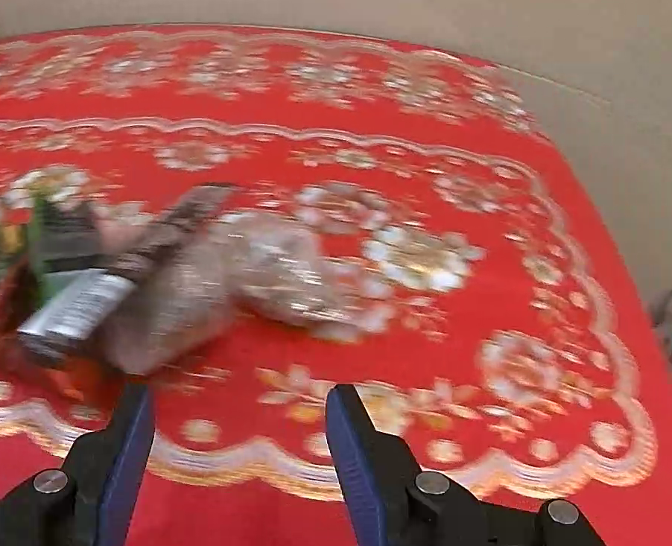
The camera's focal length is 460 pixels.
<question>Quick one: depth of the spot at column 582, row 462 in centimeters? Round it.</question>
<answer>Its depth is about 19cm.</answer>
<question>Quick one: depth of the spot at column 100, row 243 in centimeters? Round it.</question>
<answer>Its depth is about 17cm.</answer>
<question>Quick one: depth of the spot at column 10, row 517 in centimeters? Round it.</question>
<answer>Its depth is about 5cm.</answer>
<question>Quick one: depth of the spot at column 582, row 406 in centimeters? Round it.</question>
<answer>Its depth is about 21cm.</answer>
<question>Quick one: depth of the spot at column 451, row 172 in centimeters? Round it.</question>
<answer>Its depth is about 34cm.</answer>
<question>Quick one: depth of the spot at column 396, row 541 in centimeters? Round it.</question>
<answer>Its depth is about 7cm.</answer>
